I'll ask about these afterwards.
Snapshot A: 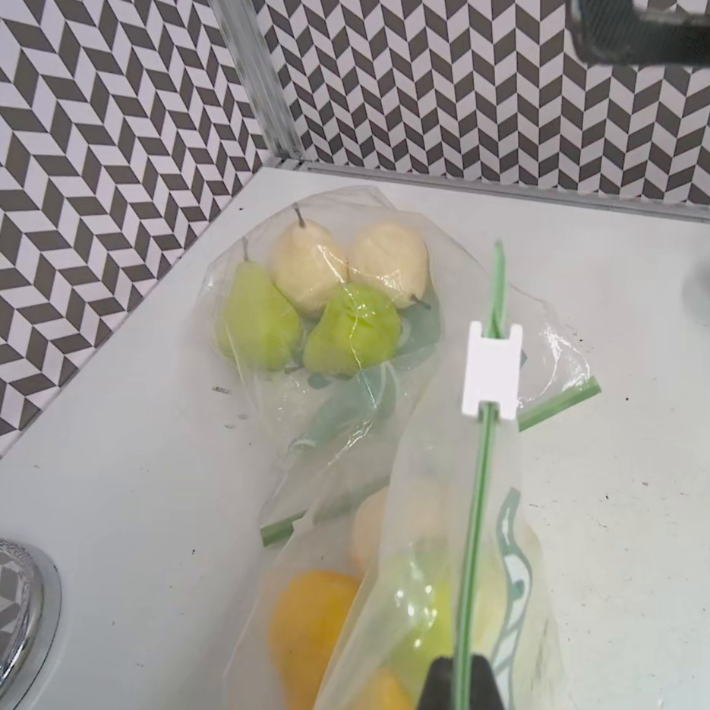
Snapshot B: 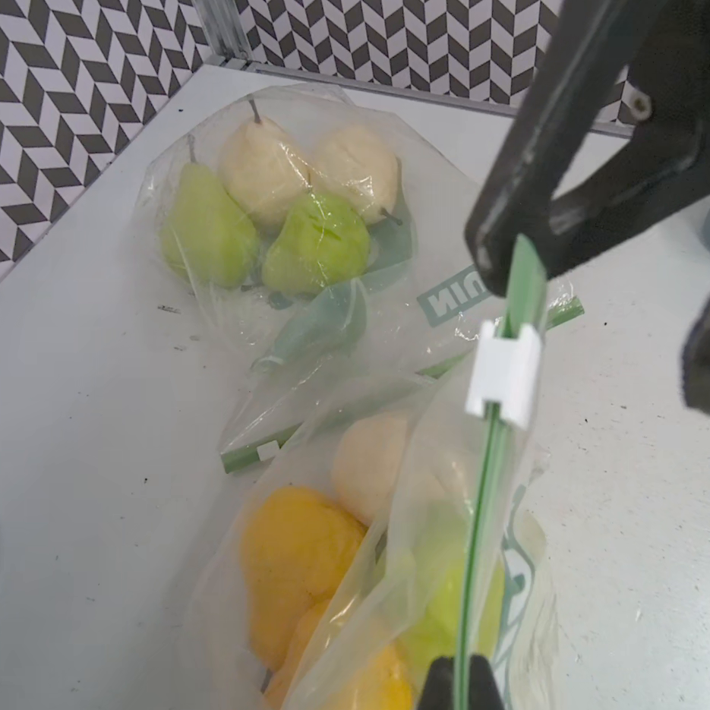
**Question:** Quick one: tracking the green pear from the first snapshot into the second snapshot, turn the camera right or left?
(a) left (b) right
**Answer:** a

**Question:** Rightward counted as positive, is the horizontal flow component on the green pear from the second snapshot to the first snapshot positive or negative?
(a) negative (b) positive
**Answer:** b

